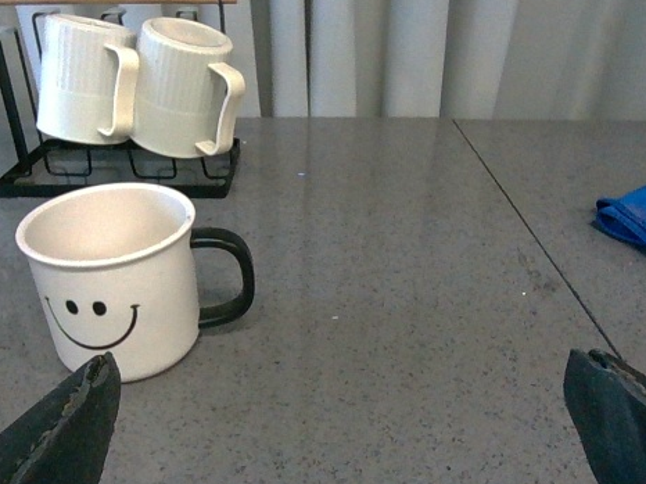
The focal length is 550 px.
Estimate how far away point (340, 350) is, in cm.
34.0
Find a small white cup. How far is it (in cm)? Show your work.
Position in the image: (90, 60)
Edges: (82, 141), (93, 20)
Apparent size = sqrt((93 - 82)^2 + (141 - 20)^2) = 121 px
True size: about 10.2 cm
Depth = focal length * true size / apparent size = 550 * 10.2 / 121 = 46.4 cm
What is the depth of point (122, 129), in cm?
47.4
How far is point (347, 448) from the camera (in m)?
0.276
